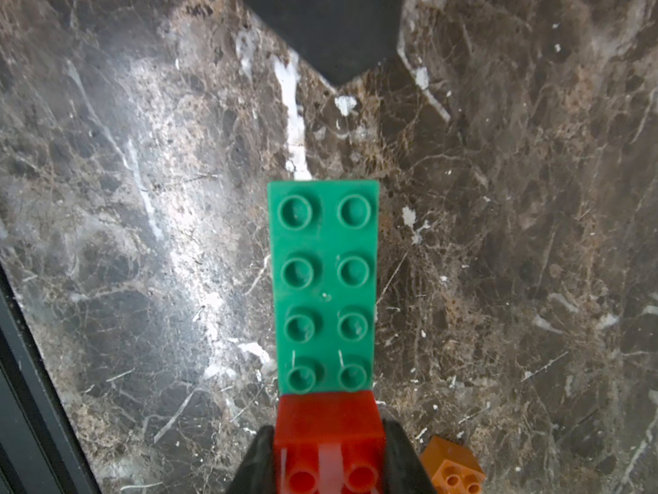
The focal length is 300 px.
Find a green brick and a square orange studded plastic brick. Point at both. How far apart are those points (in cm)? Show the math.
Green brick: at (323, 216), depth ≈ 8.4 cm
Square orange studded plastic brick: at (455, 471), depth ≈ 18.8 cm
Gap in the image plane ≈ 15.3 cm
Depth gap = 18.8 − 8.4 = 10.4 cm
Straight-line distance = √(gap in the image plane² + depth gap²) = √(15.3² + 10.4²) = 18.5 cm
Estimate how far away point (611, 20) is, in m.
0.150
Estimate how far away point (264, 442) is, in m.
0.085
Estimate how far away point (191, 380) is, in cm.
18.2
